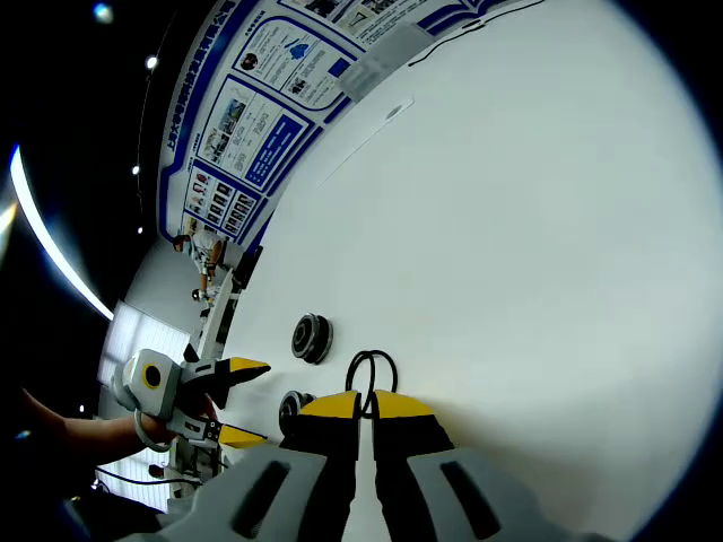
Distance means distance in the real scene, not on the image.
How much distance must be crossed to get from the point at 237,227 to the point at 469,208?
370.6 centimetres

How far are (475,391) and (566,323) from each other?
0.165ft

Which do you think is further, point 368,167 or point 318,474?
point 368,167

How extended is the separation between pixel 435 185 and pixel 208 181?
325.9cm

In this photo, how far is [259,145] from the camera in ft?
6.693

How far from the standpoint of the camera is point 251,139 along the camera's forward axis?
196.4 centimetres

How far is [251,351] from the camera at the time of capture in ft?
1.202

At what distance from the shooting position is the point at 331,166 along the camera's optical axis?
492 millimetres

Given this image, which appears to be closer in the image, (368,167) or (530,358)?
(530,358)

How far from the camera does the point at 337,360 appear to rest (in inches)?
6.97

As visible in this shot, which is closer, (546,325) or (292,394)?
(546,325)

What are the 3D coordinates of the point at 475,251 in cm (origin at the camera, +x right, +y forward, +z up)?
(6.2, 12.5, 1.6)

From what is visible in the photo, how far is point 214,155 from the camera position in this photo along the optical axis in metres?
2.075

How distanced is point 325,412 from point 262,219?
340.6 cm

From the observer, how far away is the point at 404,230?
18.4cm

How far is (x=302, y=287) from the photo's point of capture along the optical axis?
299 millimetres

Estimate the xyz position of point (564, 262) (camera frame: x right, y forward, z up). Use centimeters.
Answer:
(8.9, 8.0, 0.7)
